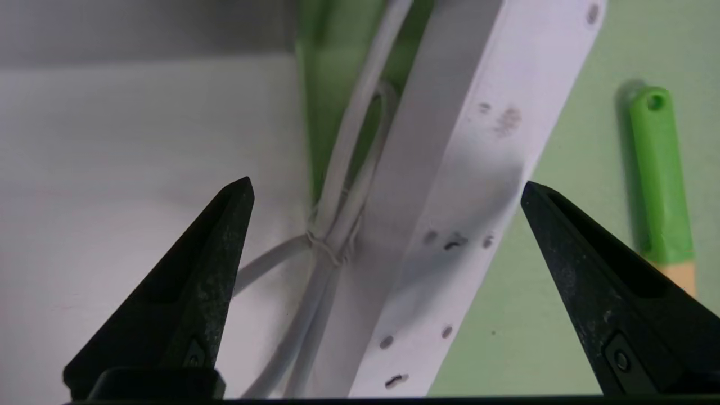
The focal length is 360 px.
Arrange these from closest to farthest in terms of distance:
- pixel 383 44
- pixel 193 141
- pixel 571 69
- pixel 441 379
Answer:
1. pixel 571 69
2. pixel 383 44
3. pixel 193 141
4. pixel 441 379

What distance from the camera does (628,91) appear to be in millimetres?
152

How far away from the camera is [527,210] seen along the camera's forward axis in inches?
4.75

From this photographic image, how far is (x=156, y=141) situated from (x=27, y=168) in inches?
2.89

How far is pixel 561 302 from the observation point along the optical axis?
0.18m

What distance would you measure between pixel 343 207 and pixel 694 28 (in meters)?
0.16

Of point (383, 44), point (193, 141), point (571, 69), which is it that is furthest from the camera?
point (193, 141)

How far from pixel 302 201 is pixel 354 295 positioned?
2.55 inches

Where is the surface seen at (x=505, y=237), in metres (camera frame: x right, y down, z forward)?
(0.070, 0.015, 0.173)

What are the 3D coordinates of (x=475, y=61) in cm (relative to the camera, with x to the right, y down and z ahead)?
(3.3, -4.1, 10.3)

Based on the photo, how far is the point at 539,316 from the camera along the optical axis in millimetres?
183

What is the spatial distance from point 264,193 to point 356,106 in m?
0.06

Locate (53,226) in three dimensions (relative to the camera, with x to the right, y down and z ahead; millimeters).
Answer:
(-164, 12, 193)

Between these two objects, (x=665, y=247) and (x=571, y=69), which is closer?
(x=571, y=69)

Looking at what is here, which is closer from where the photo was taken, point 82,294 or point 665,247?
point 665,247

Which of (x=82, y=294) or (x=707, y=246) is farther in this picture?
(x=82, y=294)

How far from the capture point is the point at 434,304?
0.423ft

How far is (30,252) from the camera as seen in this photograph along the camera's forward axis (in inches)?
7.80

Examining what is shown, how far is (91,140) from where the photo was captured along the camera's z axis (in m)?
0.18

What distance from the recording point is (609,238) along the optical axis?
90 millimetres

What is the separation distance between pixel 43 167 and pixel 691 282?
315mm

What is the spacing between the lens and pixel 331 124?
0.17m

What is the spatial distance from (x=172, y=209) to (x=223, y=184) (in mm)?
31
